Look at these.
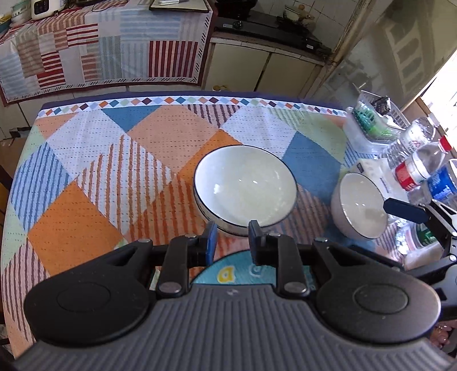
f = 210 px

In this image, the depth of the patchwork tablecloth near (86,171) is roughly 27.1 cm.
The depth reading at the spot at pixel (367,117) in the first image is 39.0 cm.
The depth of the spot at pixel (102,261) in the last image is 6.8 cm.
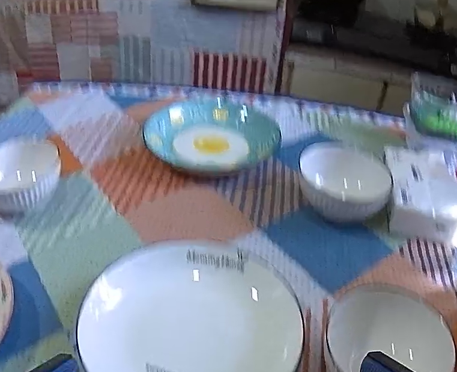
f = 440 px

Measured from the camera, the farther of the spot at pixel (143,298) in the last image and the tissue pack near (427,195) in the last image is the tissue pack near (427,195) in the last image.
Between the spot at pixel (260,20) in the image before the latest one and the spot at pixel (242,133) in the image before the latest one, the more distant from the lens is the spot at pixel (260,20) in the image before the latest one.
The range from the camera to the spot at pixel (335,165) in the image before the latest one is 40.1 cm.
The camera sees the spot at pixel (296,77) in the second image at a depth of 149.4 cm.
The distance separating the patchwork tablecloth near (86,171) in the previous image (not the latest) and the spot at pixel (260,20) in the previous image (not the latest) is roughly 122.8 cm.
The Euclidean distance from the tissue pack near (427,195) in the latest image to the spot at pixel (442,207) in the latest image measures 2.6 cm.
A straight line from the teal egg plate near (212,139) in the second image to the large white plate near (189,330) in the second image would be 34.2 cm long.
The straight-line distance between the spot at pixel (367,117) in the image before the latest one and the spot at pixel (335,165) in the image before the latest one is 13.7 cm.
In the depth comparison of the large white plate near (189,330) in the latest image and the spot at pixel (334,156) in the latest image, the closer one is the large white plate near (189,330) in the latest image.
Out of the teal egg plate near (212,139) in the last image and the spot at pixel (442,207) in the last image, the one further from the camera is the teal egg plate near (212,139) in the last image.
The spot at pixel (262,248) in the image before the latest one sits 10.3 cm from the camera.
